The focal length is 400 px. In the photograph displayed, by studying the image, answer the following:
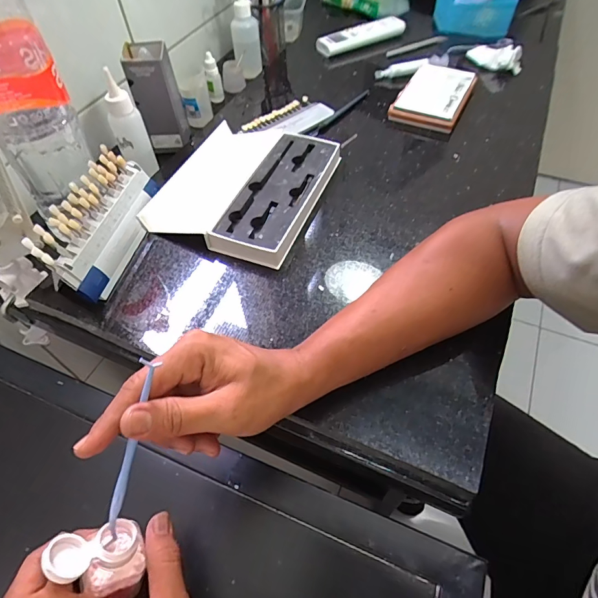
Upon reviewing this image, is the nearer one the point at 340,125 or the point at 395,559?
the point at 395,559

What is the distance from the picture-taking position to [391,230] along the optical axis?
46.5cm

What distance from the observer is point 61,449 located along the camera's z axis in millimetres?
406

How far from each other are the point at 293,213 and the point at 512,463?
1.350 ft

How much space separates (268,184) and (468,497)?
379mm

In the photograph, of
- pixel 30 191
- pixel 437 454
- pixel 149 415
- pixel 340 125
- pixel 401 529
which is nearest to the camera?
pixel 149 415

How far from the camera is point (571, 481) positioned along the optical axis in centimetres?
48.5

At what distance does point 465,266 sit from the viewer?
33.2 cm

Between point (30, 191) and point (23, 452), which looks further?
point (30, 191)

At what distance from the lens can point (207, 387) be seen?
28.3 cm

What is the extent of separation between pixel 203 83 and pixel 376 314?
0.483 meters

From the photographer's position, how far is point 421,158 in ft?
1.759

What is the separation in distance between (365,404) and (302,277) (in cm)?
15.2

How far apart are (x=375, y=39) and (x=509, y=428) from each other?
703 millimetres

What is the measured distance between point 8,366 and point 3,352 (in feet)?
0.077

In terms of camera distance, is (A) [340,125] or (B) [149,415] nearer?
(B) [149,415]

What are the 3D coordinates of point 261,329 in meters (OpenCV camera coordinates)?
(-0.037, 0.030, 0.397)

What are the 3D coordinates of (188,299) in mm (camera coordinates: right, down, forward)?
(-201, 1, 732)

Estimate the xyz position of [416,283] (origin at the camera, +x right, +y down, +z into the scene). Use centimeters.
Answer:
(9.8, -1.3, 33.8)

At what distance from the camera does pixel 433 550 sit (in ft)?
1.126

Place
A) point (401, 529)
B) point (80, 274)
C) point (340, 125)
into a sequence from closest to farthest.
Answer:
point (401, 529) → point (80, 274) → point (340, 125)

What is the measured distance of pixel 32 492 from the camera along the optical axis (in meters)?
0.384

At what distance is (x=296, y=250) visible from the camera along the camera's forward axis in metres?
0.454
